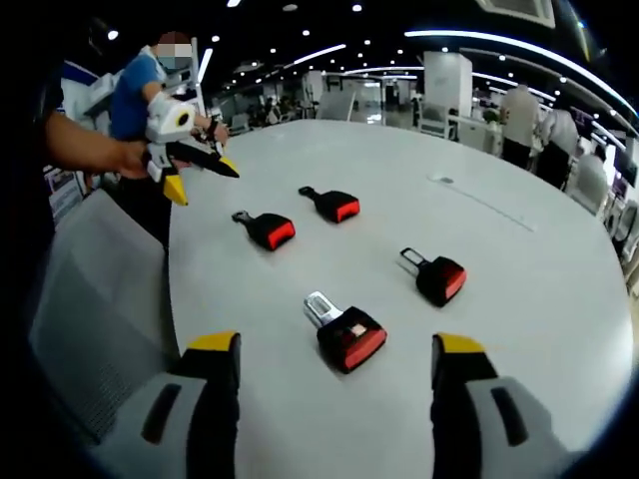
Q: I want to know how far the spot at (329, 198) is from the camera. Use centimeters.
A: 34.1 cm
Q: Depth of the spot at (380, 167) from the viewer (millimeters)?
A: 521 mm
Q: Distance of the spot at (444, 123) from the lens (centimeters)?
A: 218.7 cm
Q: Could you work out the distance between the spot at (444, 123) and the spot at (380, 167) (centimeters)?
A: 264.1 cm
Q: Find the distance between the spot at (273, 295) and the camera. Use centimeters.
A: 23.2 cm
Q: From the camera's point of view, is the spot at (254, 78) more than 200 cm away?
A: Yes
